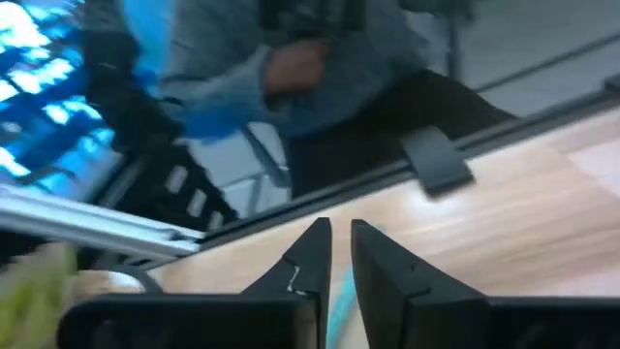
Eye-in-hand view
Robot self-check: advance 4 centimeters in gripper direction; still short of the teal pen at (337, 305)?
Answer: nope
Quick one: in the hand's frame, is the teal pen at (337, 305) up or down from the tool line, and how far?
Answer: 5.0 centimeters down
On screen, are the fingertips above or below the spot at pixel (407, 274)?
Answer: above
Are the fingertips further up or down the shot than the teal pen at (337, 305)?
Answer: up
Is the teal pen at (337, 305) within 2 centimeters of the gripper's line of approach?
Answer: nope
